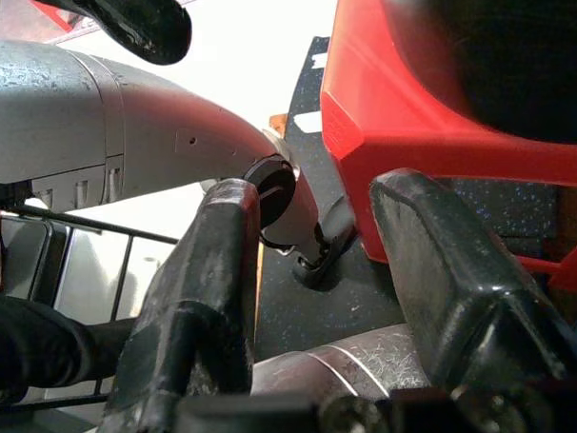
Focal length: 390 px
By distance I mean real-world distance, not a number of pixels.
Straight-line distance, point 81,65 to point 525,15: twenty-one centimetres.
A string stretched from point 330,142 to point 13,60 would measure twenty-one centimetres.
Measured in 3D, the distance from point 478,235 to point 122,115 is twenty centimetres.
Of point 13,60 and point 525,15, the one in front from the camera's view is point 525,15.
Of the two, point 330,142 and point 90,180, the farther is point 330,142.
The distance between the lens and point 122,115 is twenty-one centimetres.
